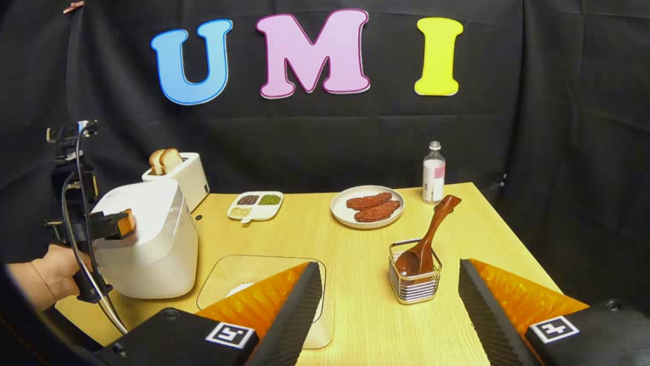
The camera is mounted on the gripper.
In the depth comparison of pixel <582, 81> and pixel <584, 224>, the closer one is pixel <582, 81>.
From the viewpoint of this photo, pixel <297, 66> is 80.1 cm away.
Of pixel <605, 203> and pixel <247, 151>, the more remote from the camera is pixel <247, 151>.
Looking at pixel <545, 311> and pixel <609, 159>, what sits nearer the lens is pixel <545, 311>.
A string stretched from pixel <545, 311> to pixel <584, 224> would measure 88.7 cm.
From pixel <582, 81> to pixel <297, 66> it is 89.9 cm.
